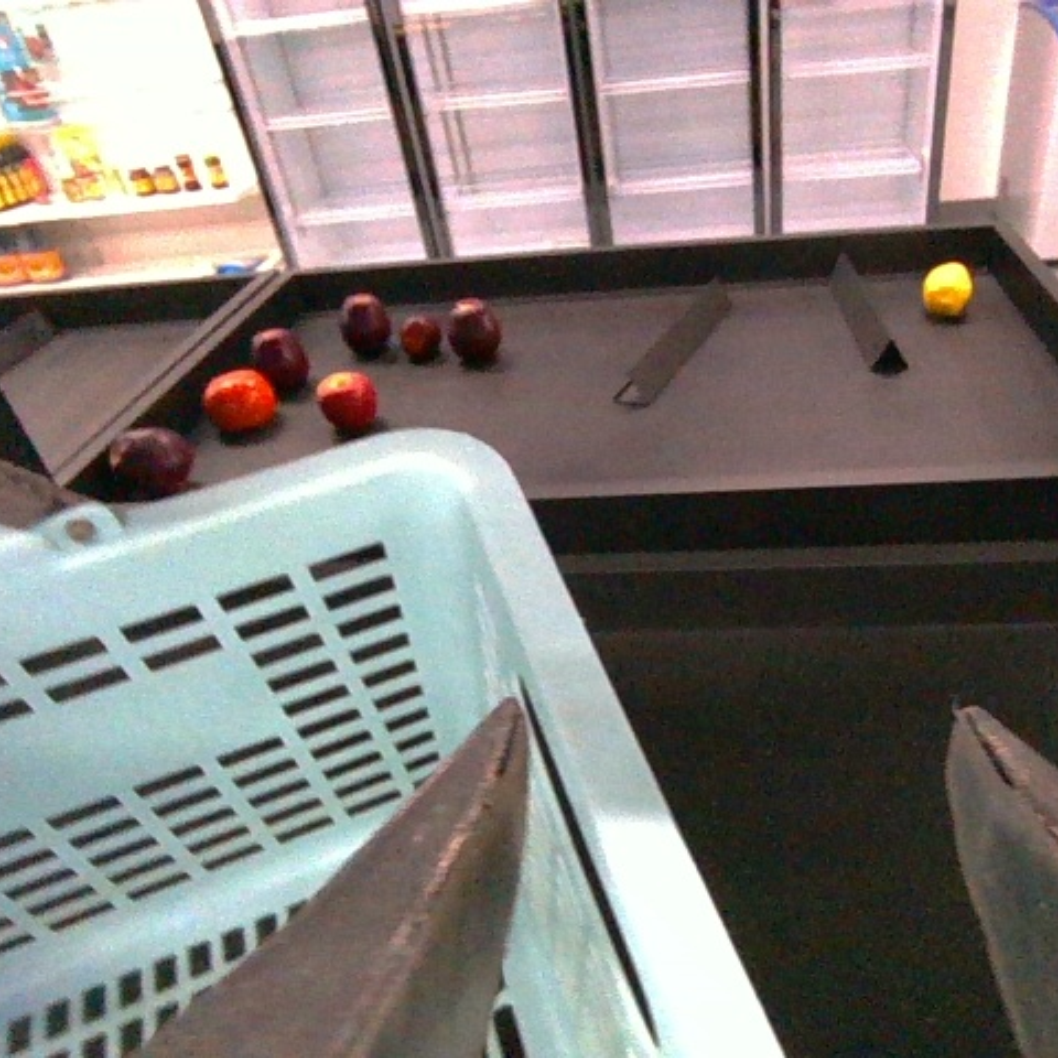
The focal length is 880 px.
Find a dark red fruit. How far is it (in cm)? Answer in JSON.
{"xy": [472, 329], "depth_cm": 122.9}
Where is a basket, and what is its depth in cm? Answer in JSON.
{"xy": [208, 688], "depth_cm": 30.7}
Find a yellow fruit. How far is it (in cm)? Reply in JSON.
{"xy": [948, 287], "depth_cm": 123.0}
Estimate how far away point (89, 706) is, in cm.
29.2
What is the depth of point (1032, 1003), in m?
0.081
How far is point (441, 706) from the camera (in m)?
0.352
